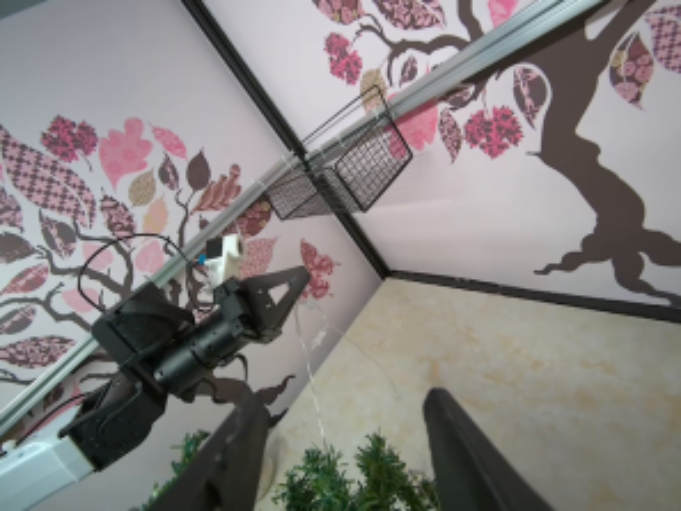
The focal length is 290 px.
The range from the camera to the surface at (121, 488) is 64.0 cm.
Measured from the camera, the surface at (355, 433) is 58.1 cm away.
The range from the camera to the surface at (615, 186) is 37.8 cm.
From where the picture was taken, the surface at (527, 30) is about 30.0 cm away.
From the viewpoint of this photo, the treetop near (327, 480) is 21.4 cm away.
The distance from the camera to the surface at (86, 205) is 58.5 cm.
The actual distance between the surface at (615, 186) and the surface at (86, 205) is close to 91.1 cm.
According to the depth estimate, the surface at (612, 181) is 37.6 cm from the camera.
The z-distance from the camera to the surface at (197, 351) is 34.0 cm.
